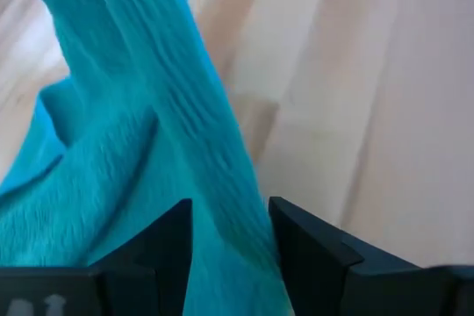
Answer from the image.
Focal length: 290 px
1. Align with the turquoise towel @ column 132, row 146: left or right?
Left.
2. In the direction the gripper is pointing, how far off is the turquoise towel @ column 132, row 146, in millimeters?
About 60 mm.
